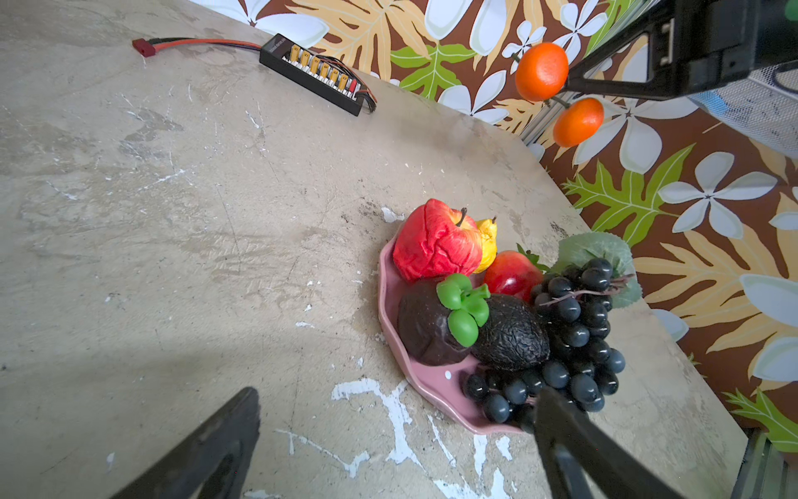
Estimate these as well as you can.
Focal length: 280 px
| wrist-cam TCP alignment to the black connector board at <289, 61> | left 140 millimeters and up 125 millimeters |
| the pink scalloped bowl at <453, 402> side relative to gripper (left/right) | right |
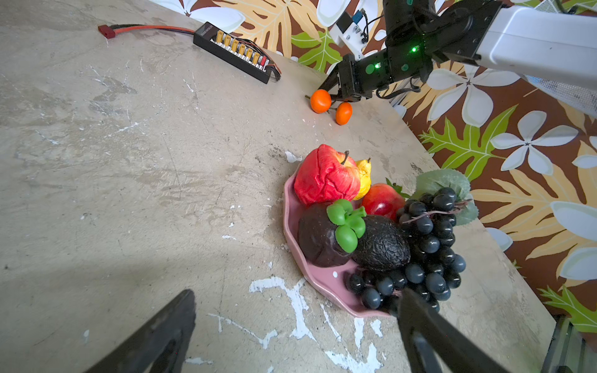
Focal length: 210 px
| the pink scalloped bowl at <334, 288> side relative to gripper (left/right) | right |
